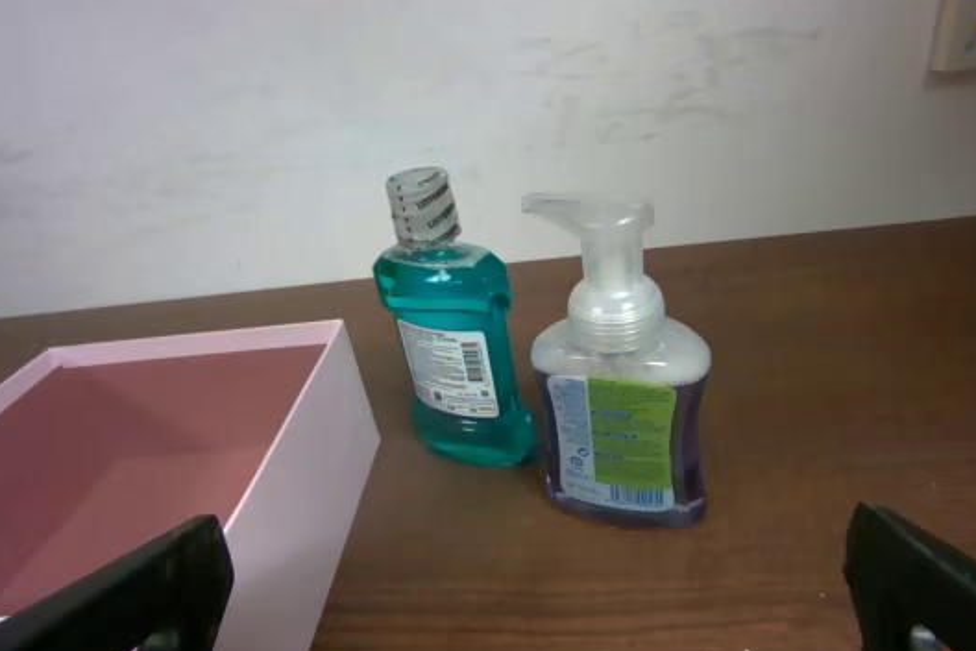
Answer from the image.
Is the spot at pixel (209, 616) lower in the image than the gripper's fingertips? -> yes
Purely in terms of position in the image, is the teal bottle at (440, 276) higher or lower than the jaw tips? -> higher
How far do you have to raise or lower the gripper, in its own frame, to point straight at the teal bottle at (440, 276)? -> down by 3.0 cm
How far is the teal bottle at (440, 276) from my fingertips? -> 21.6 cm
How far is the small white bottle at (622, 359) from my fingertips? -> 17.3 cm
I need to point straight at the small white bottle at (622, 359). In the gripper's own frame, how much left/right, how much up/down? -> right by 4.5 cm, down by 5.0 cm
